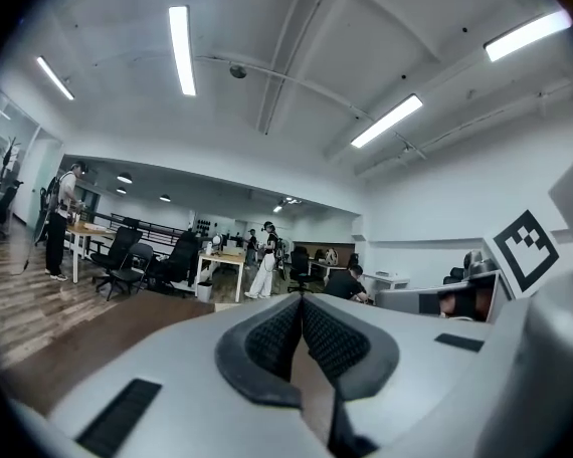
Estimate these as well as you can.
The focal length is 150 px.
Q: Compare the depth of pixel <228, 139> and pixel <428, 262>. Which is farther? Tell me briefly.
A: It's pixel <228, 139>.
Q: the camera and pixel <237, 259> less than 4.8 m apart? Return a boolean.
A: true
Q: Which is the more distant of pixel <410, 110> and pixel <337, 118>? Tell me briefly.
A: Pixel <337, 118> is the more distant one.
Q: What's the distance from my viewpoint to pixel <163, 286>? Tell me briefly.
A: Close to 1.86 m.
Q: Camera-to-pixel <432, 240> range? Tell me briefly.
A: That's 1.85 m.
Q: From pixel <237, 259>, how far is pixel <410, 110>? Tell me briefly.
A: Estimated: 3.30 m.
